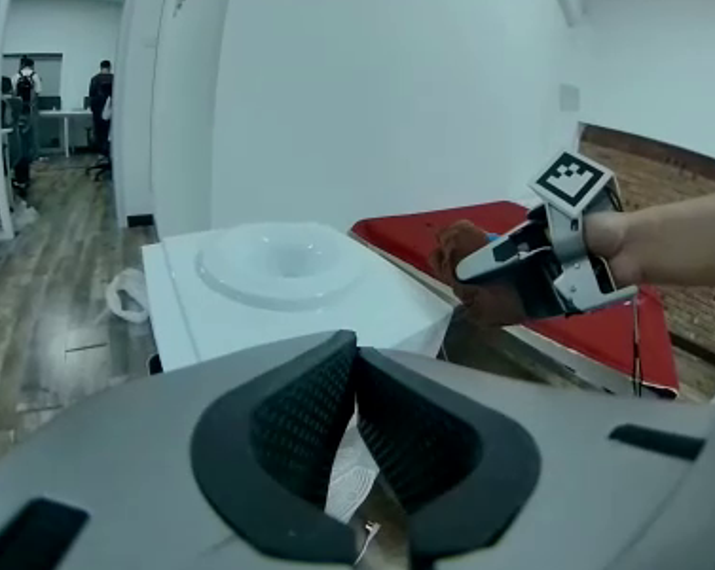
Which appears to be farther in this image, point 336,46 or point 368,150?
point 368,150

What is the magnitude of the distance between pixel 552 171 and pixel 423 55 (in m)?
0.641

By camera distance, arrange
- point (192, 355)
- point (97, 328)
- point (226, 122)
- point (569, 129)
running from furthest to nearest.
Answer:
point (569, 129) > point (97, 328) > point (226, 122) > point (192, 355)

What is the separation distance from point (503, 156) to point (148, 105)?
7.724 feet

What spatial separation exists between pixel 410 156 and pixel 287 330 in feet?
2.376

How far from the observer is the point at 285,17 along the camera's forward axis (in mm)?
369

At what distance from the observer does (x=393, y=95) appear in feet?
2.065

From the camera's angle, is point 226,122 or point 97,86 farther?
point 97,86

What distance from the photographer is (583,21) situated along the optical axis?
1.219m

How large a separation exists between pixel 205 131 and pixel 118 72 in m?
1.946

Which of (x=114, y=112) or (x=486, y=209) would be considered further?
(x=114, y=112)

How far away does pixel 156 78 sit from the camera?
122.7 centimetres

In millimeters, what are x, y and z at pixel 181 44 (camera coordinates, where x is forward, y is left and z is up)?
(618, 587, 742)

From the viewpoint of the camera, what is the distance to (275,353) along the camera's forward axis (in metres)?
0.096

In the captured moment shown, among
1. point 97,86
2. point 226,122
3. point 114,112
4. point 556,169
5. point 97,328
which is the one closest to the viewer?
point 556,169

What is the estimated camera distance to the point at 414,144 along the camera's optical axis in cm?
77.6

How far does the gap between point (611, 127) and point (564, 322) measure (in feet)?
6.841

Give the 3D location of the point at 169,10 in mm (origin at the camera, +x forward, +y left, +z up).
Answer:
(844, 978, 1315)

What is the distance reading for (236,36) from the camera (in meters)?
0.343

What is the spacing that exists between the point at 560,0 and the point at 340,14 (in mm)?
1852

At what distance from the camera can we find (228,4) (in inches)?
11.85

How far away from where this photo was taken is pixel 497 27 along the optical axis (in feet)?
2.473

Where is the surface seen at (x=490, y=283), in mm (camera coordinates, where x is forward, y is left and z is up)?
(296, -142, -2)
